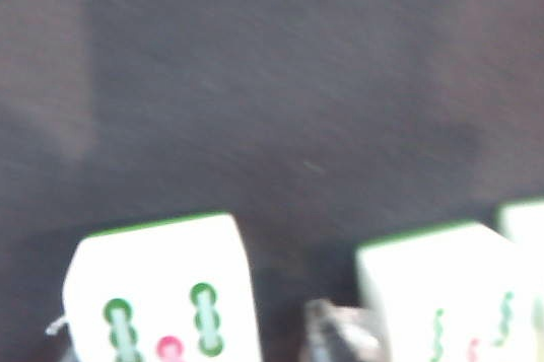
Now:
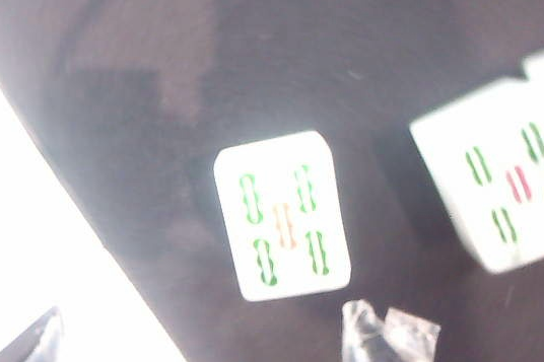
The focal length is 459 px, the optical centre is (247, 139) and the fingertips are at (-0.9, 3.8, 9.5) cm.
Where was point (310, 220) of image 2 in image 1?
out of view
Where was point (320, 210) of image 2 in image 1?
[228, 352]
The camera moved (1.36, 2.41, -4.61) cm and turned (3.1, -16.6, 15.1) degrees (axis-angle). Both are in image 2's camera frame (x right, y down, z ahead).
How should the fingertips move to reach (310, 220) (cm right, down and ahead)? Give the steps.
Same point in image 1: out of view, so can't triangulate
Depth by eye ~ 13.3 cm
Right of the camera = (x - centre x) * depth / focal length = (310 - 247) * 13.3 / 459 = 1.8 cm
Down from the camera = (y - centre y) * depth / focal length = (220 - 139) * 13.3 / 459 = 2.3 cm
From the fingertips = (right, down, depth) - fingertips = (1.8, 2.3, 13.3) - (-0.9, 3.8, 9.5) = (2.7, -1.5, 3.8) cm
Would the fingertips close on that exact spot? no
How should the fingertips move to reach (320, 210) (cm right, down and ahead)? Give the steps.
Same point in image 1: (228, 352)
Lens distortion: small
Corrected for the turn = (228, 352) rotated by (-3.1, 16.6, -15.1) degrees = (429, 374)
Shift in y = 374 - 210 = 164 px
Pixels from centre = 374 - 139 = 235 px
Depth = (focal length * move down - pixels from centre * move ahead) / shift = (459 * 2.41 - 235 * (-4.61)) / 164 = (1106.19 - (-1083.35)) / 164 = 2189.54 / 164 = 13.4 cm
Right of the camera = (x - centre x) * depth / focal length = (320 - 247) * 13.4 / 459 = 2.1 cm
Down from the camera = (y - centre y) * depth / focal length = (210 - 139) * 13.4 / 459 = 2.1 cm
From the fingertips = (right, down, depth) - fingertips = (2.1, 2.1, 13.4) - (-0.9, 3.8, 9.5) = (3.0, -1.7, 3.9) cm
Would the fingertips close on that exact spot? no
